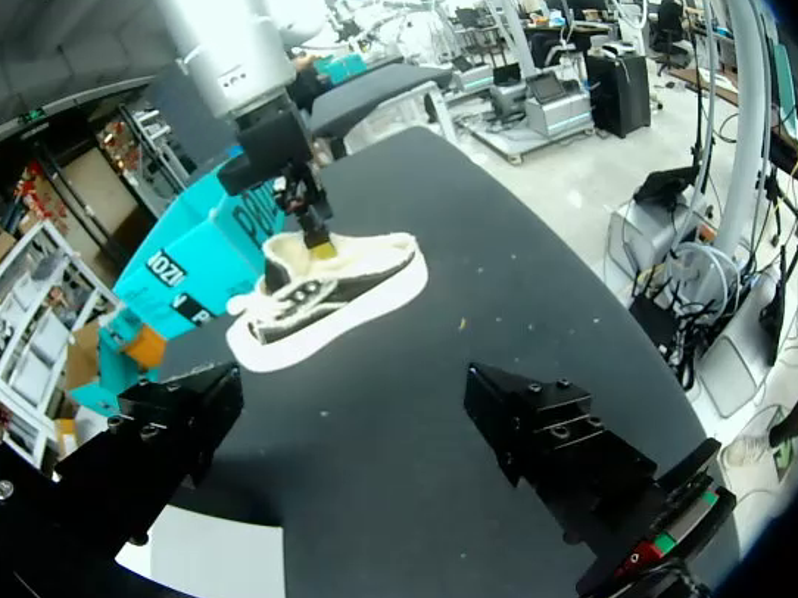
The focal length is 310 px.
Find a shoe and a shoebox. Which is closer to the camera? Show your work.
Shoe: at (308, 299), depth: about 32.2 cm
Shoebox: at (200, 258), depth: about 44.0 cm
Comparison: 32.2 < 44.0
Closer to the camera: shoe
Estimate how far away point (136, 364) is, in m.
1.45
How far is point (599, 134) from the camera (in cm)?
147.2
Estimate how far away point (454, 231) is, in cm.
39.9
